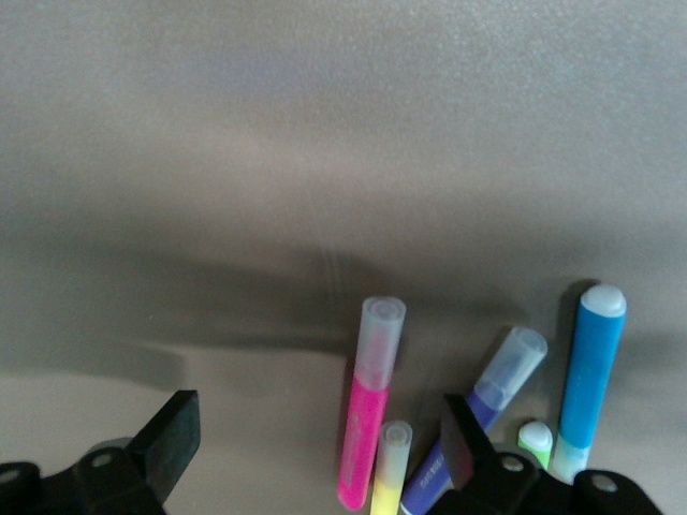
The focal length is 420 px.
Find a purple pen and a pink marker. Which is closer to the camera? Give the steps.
Purple pen: at (430, 477), depth ~ 20.4 cm
Pink marker: at (367, 408), depth ~ 16.8 cm
Comparison: 16.8 < 20.4
Closer to the camera: pink marker
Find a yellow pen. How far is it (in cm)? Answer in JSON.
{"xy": [389, 467], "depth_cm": 19.7}
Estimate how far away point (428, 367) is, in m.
0.173
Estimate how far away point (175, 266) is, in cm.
13.2
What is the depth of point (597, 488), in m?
0.093
